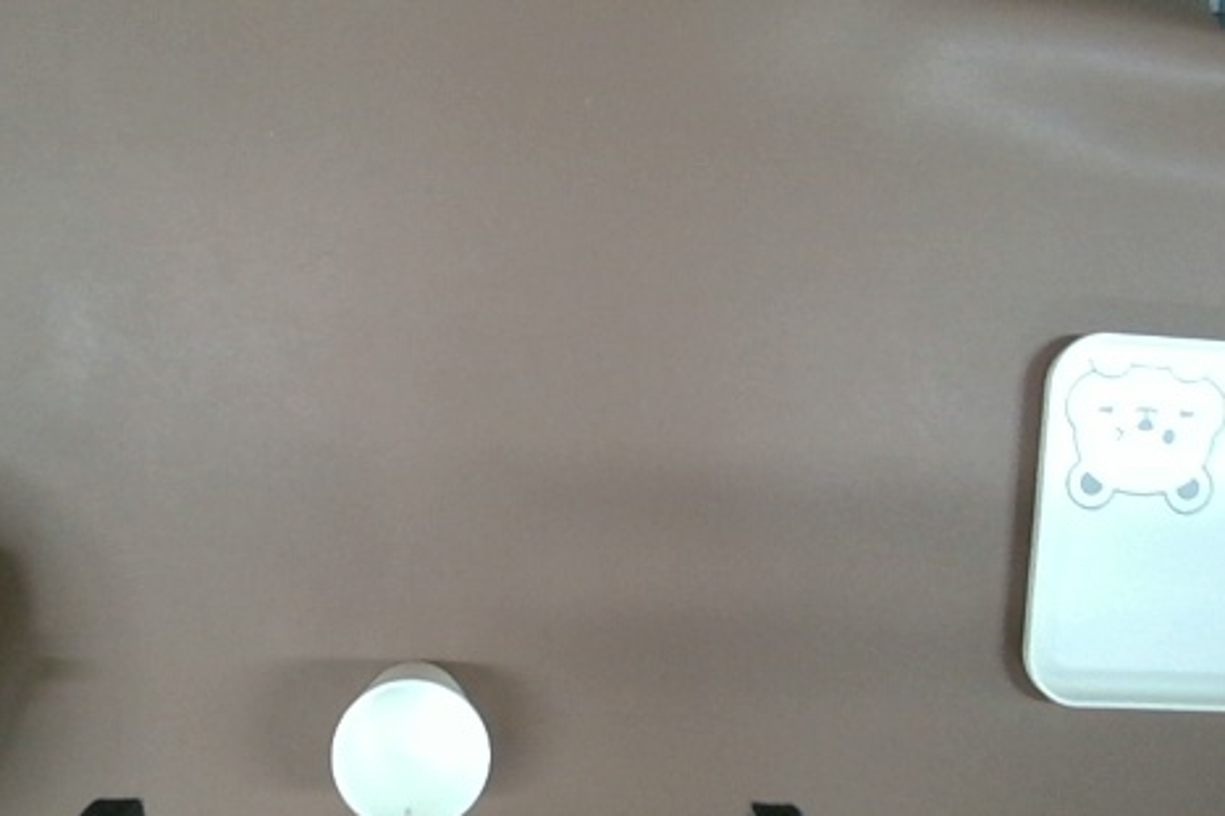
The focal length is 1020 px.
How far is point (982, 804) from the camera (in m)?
0.61
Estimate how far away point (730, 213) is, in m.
0.58
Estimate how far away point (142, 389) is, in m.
0.56
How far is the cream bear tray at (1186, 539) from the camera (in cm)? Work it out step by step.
True size: about 22.0 cm
Edges: (1181, 706), (1192, 341)
Size in the image = sqrt((1192 - 1181)^2 + (706 - 341)^2) = 365 px
Depth = focal length * true size / size in the image = 1020 * 22.0 / 365 = 61.5 cm
